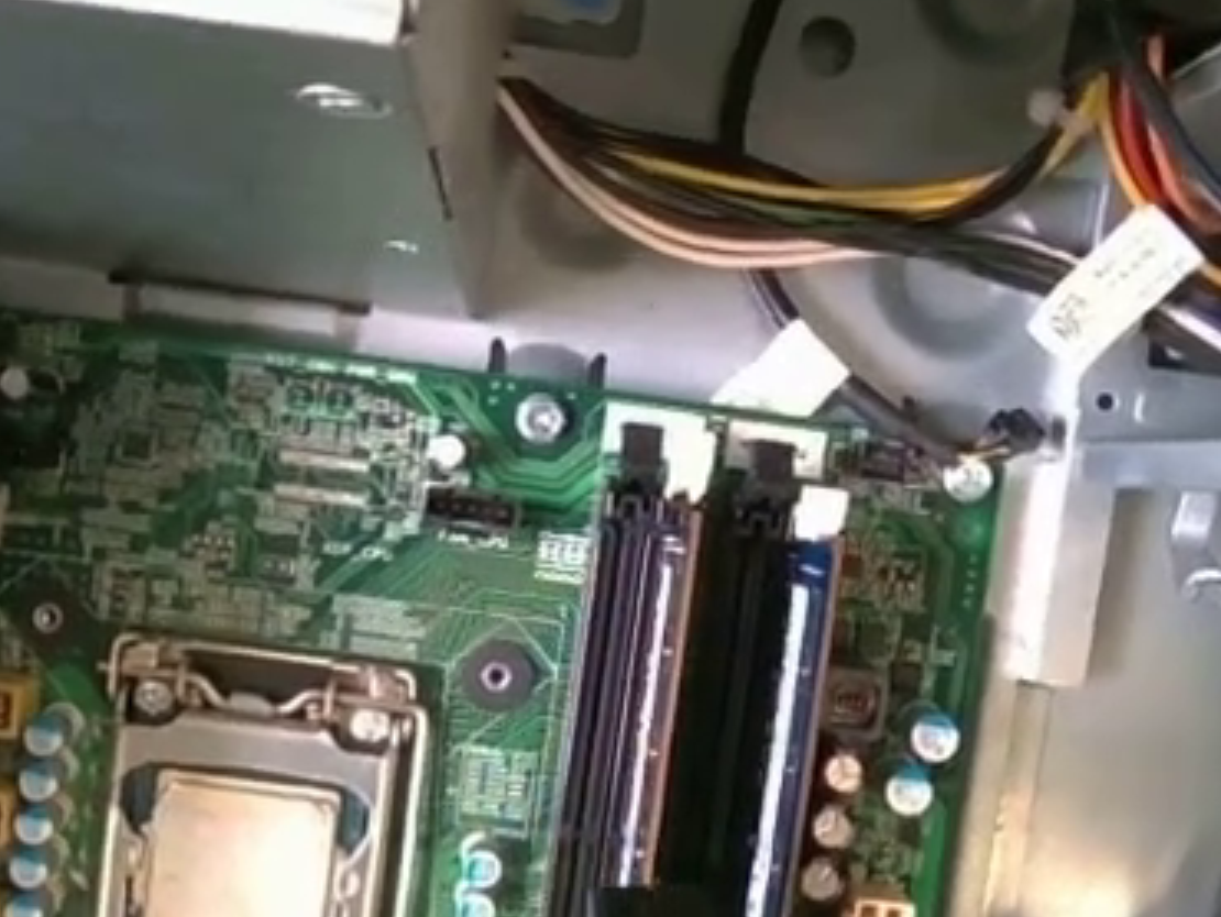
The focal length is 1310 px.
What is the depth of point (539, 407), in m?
0.215
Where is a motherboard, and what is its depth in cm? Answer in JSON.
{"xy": [80, 710], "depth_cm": 21.6}
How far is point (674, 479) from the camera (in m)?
0.205
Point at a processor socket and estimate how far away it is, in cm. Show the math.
Position in the image: (265, 766)
Endpoints: (105, 836), (408, 856)
Size in the image = √((408 - 105)² + (856 - 836)²) = 304 px
Real size ≈ 5.0 cm
Distance = focal length × real size / size in the image = 1310 × 5.0 / 304 = 21.5 cm
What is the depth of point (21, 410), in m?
0.213
